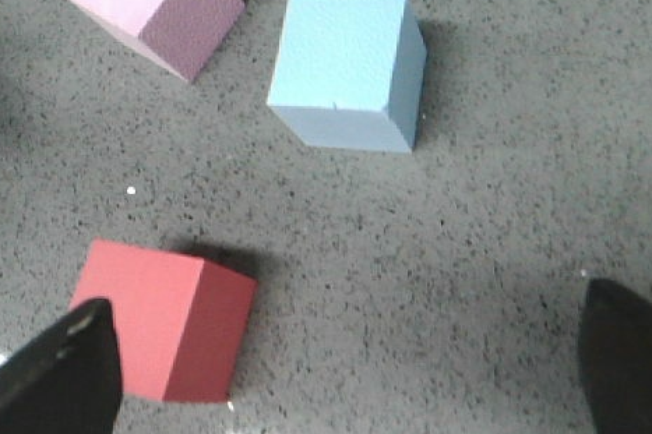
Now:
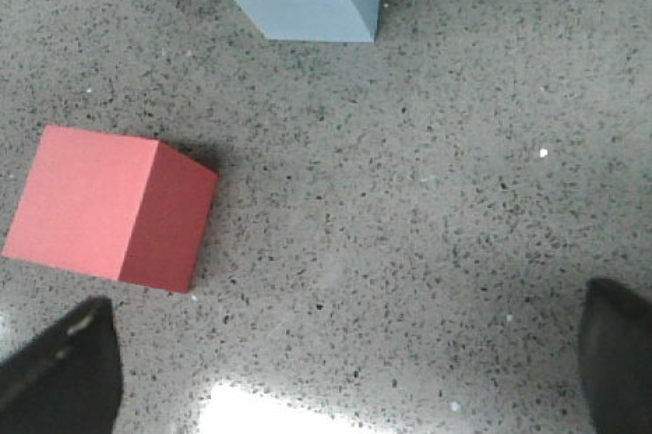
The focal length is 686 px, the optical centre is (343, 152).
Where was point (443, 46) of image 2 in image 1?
[481, 160]
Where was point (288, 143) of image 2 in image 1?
[326, 251]
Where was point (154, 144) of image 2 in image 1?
[199, 262]
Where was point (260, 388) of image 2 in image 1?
out of view
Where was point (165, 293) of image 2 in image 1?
[203, 403]
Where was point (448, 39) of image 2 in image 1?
[486, 153]
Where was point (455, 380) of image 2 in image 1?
out of view
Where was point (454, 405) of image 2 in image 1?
out of view
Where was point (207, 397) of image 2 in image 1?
out of view
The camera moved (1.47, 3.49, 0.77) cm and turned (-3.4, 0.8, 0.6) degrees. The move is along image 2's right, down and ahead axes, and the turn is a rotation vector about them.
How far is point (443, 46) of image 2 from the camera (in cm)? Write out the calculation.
In image 1: (481, 160)
Lens distortion: small
Corrected for the turn = (481, 160) rotated by (3.4, -0.8, -0.6) degrees = (471, 118)
Parallax in y = 118 - 46 = 72 px
Pixels from centre = 118 - 152 = -34 px
Depth = (focal length × move down - pixels from centre × move ahead) / parallax = (686 × 3.49 - (-34) × 0.77) / 72 = (2394.14 - (-26.18)) / 72 = 2420.32 / 72 = 33.6 cm
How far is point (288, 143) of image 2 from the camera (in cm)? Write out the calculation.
In image 1: (326, 251)
Lens distortion: small
Corrected for the turn = (326, 251) rotated by (3.4, -0.8, -0.6) degrees = (317, 210)
Parallax in y = 210 - 143 = 67 px
Pixels from centre = 210 - 152 = 58 px
Depth = (focal length × move down - pixels from centre × move ahead) / parallax = (686 × 3.49 - 58 × 0.77) / 67 = (2394.14 - 44.66) / 67 = 2349.48 / 67 = 35.1 cm
